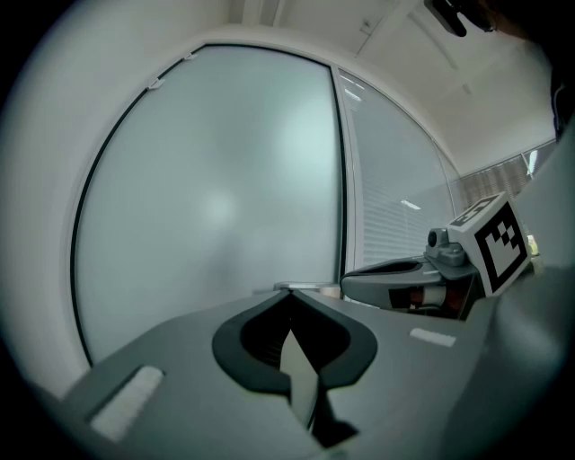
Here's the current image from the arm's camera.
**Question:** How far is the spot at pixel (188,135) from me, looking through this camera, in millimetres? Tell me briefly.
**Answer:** About 287 millimeters.

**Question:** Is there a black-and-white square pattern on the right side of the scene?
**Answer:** Yes, there is one on a white block attached to the grey device.

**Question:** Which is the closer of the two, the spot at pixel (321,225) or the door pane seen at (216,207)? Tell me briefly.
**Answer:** The door pane seen at (216,207) is in front.

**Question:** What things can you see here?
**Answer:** I can see a dark gripper, a grey surface, a large frosted panel, a glossy panel with horizontal lines, a white ceiling and a grey device with a patterned marker cube.

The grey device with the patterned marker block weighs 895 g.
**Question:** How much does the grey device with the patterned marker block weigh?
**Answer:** It weighs 895 g.

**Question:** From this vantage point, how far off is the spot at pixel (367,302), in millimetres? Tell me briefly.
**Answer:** I'd say 116 millimeters.

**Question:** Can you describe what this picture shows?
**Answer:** It is a fisheye view from a gripper in a pale room, with a large frosted panel ahead, a window-like panel beside it, and a device carrying a black-and-white marker on the right.

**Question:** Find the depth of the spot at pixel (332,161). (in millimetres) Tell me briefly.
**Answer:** Its depth is about 389 millimeters.

